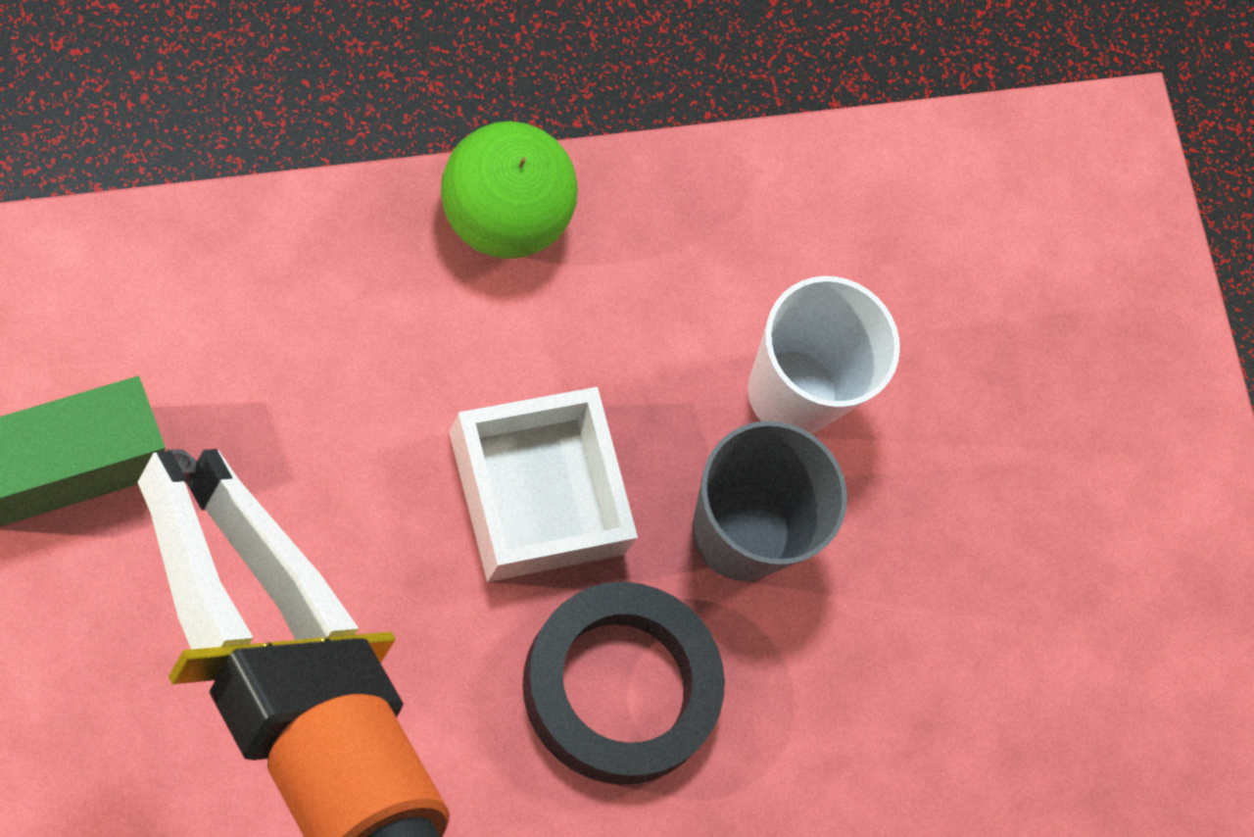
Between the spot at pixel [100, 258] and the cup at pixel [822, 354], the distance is 1.4 feet.
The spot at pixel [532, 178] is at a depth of 6.7 feet.
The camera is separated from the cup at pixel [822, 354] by 6.9 feet.
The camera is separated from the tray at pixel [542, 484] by 6.7 feet.
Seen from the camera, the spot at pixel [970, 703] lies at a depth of 6.8 feet.
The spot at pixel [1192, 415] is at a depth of 7.1 feet.
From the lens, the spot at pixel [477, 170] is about 6.7 feet away.
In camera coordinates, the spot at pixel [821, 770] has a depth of 6.7 feet.
